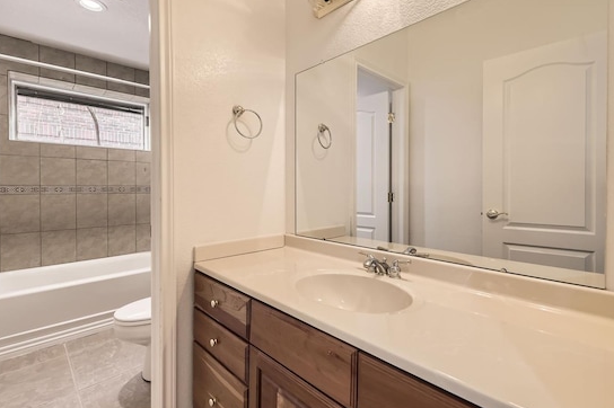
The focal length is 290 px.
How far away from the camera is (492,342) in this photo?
0.65 m

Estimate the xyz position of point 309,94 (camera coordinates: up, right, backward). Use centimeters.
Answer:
(59, 1, -152)

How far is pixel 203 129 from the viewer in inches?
50.4

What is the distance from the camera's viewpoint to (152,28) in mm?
1145

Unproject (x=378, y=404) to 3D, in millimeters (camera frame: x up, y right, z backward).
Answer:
(-424, 151, -643)

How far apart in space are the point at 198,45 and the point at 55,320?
2215 millimetres

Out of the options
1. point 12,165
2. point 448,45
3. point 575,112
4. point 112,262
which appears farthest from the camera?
point 112,262

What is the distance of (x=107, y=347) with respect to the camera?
2.06 meters

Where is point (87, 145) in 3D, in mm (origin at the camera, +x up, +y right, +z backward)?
(574, -2151, -2744)

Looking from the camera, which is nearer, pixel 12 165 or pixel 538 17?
pixel 538 17

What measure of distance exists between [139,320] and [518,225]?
72.2 inches

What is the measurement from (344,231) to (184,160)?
0.81 metres

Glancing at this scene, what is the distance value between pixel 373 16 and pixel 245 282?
122 centimetres

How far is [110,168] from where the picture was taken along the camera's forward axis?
2901 millimetres

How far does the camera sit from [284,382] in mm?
862

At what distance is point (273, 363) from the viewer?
0.90 metres

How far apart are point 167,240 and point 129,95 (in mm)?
2545

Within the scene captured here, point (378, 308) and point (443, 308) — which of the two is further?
point (378, 308)

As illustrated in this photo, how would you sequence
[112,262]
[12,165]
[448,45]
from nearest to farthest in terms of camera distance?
1. [448,45]
2. [12,165]
3. [112,262]

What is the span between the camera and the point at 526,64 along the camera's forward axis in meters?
0.90

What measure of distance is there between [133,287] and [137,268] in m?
0.52

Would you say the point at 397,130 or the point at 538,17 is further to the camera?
the point at 397,130

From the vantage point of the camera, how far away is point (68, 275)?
263cm
